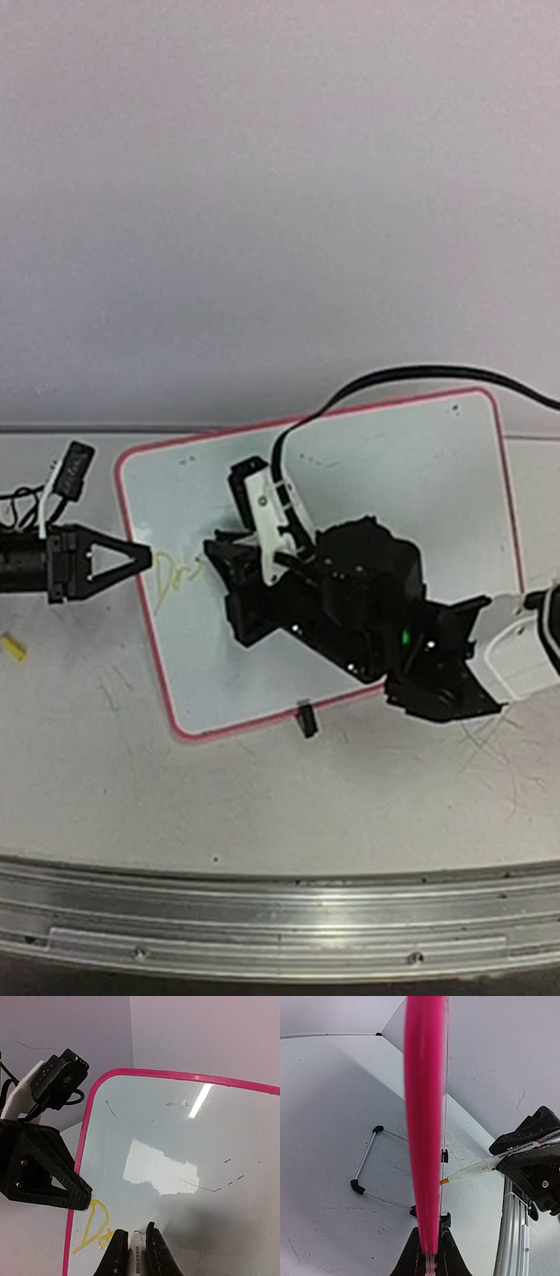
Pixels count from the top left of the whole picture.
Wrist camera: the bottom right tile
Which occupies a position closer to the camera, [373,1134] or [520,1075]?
[373,1134]

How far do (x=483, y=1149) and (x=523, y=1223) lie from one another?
27.1 centimetres

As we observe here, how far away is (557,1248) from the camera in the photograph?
49.7cm

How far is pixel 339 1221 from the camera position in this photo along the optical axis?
23.3 cm

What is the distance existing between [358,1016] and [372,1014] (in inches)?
2.91

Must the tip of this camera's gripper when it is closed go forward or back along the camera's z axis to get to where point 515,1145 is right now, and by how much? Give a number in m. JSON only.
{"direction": "forward", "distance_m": 0.045}

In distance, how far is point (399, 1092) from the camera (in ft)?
1.781

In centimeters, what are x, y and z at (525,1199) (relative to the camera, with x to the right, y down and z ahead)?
(33.8, 20.6, 55.5)

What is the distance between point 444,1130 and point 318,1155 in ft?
1.185

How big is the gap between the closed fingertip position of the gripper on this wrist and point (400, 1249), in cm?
19.9

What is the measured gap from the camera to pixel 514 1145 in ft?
0.456

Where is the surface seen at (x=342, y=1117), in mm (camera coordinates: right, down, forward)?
(-146, -34, 356)

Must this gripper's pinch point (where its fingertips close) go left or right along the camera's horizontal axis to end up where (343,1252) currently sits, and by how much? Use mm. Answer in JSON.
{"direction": "left", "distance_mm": 103}

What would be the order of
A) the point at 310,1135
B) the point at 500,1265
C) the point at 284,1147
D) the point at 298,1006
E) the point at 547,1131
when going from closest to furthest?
1. the point at 547,1131
2. the point at 284,1147
3. the point at 310,1135
4. the point at 500,1265
5. the point at 298,1006

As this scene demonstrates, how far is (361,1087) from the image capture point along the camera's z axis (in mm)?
453

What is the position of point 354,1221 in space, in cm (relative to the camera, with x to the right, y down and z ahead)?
(-9.1, 11.7, 24.6)

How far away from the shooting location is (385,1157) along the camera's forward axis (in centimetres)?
35.9

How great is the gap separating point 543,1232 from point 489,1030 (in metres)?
0.735

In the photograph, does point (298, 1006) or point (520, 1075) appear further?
point (520, 1075)

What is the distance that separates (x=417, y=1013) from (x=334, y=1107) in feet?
1.222

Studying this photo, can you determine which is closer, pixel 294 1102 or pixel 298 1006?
pixel 294 1102

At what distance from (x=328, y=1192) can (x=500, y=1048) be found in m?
0.696

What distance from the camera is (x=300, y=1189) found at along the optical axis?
22.7cm

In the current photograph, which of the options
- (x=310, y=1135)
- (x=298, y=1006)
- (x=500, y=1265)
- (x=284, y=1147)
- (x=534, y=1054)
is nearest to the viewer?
(x=284, y=1147)

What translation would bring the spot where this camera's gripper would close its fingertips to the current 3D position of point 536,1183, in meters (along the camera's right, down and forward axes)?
(0.099, -0.006, 0.062)

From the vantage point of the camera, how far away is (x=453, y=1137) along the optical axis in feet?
1.833

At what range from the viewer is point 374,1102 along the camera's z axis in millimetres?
447
